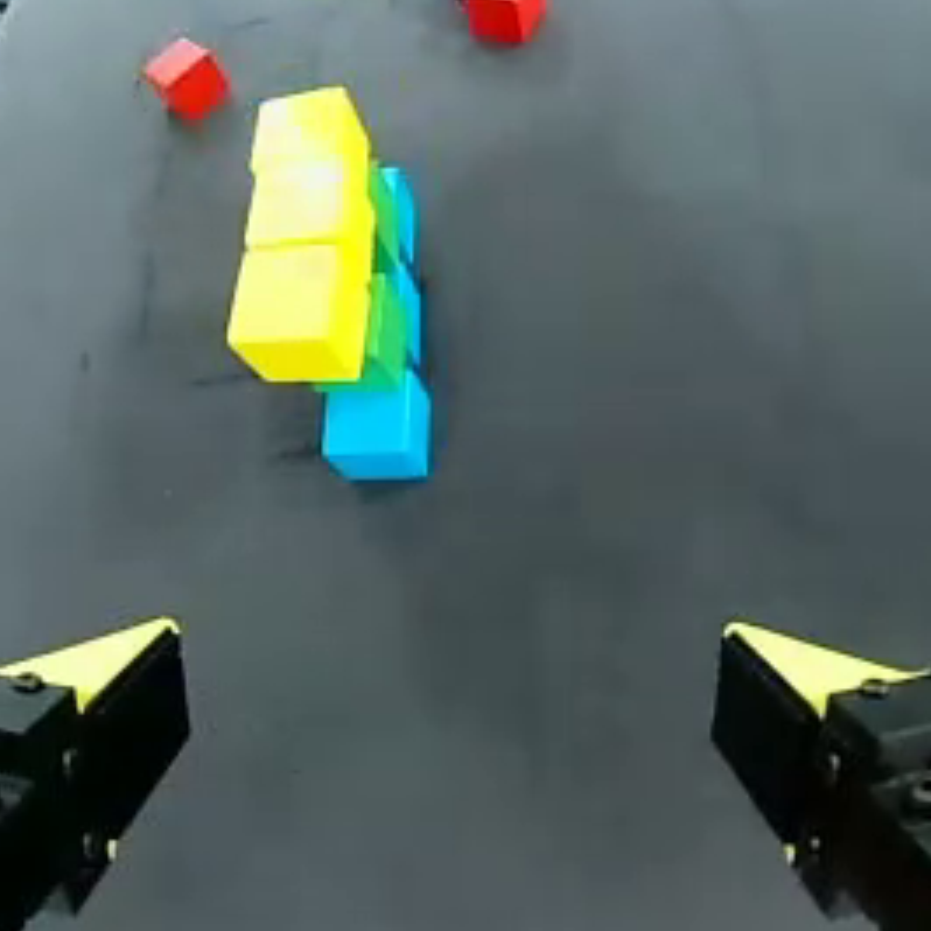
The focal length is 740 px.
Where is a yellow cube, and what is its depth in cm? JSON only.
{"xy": [299, 295], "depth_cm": 19.9}
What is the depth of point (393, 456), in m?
0.242
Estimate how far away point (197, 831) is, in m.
0.222
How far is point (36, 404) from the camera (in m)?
0.314
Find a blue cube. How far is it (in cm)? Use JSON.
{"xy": [379, 428], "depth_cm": 24.0}
